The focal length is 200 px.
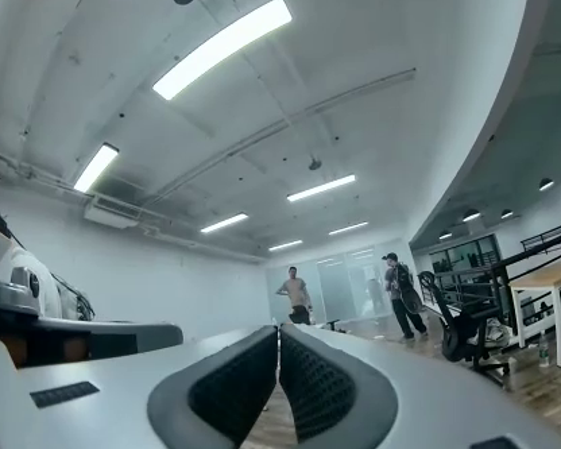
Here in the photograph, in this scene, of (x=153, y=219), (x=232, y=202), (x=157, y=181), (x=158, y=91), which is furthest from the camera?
(x=232, y=202)

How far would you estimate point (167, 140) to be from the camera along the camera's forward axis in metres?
2.69

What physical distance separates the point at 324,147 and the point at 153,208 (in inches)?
159.78

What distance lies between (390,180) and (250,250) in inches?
200.87

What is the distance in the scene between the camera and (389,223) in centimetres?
656.5

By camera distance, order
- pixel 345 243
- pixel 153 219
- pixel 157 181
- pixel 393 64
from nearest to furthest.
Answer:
pixel 393 64, pixel 157 181, pixel 153 219, pixel 345 243

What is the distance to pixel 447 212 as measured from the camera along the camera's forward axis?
6812mm

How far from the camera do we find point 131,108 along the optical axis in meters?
2.03

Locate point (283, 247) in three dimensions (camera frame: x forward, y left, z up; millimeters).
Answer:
(7909, -130, -897)

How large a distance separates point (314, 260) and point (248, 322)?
10.573 ft

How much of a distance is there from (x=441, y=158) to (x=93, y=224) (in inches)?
247.71

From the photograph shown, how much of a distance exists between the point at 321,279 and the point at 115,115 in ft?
23.02

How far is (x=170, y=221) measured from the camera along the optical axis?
4227mm

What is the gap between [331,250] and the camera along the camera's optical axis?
7170mm

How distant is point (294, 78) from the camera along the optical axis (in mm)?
2175

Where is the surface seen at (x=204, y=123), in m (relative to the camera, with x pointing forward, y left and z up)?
(2.562, 1.056, 1.405)

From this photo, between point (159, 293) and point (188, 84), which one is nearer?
point (188, 84)

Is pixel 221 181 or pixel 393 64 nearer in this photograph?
pixel 393 64

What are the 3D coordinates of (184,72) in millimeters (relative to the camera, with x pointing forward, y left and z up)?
(1304, 763, 1210)

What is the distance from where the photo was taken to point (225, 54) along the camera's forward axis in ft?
4.11

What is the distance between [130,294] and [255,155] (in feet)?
12.98

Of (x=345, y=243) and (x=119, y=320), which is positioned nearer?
(x=119, y=320)

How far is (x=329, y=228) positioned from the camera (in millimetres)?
7374
